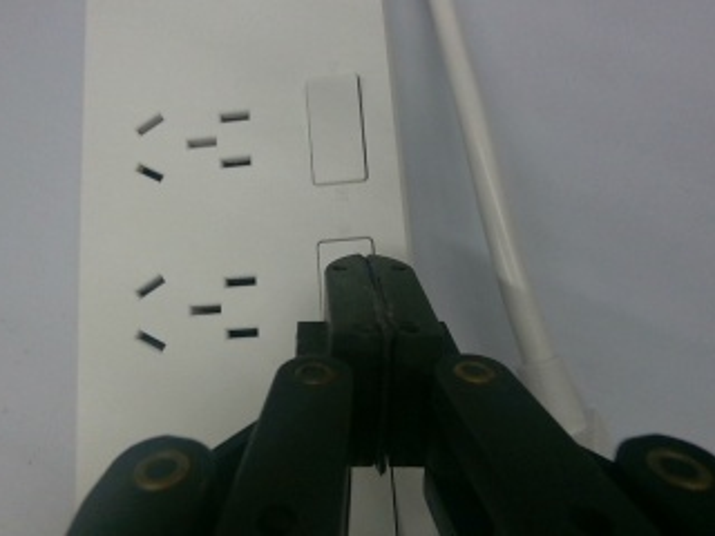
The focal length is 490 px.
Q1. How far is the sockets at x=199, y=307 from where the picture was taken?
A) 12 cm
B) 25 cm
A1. A) 12 cm

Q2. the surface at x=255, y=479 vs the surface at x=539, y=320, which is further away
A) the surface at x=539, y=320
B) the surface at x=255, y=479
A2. A) the surface at x=539, y=320

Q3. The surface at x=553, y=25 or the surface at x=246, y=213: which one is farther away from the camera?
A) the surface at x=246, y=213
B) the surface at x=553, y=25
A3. B) the surface at x=553, y=25

